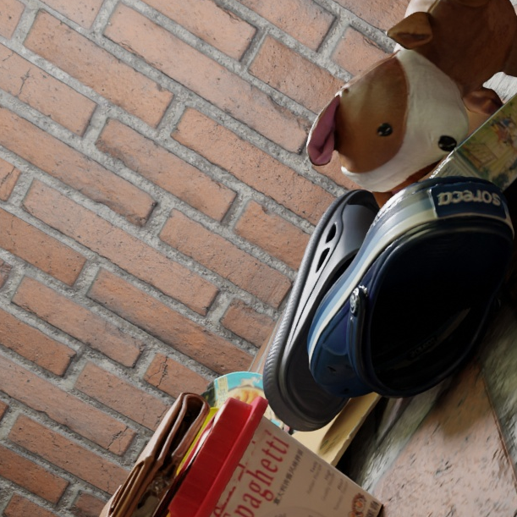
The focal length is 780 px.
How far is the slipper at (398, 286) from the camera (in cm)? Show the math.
Opposite edges: (487, 180), (348, 397)
Physical size across the line of sight: about 17.4 cm
Apparent size = sqrt((487 - 348)^2 + (397 - 180)^2) = 258 px
Distance from the camera = focal length * physical size / apparent size = 780 * 17.4 / 258 = 52.6 cm
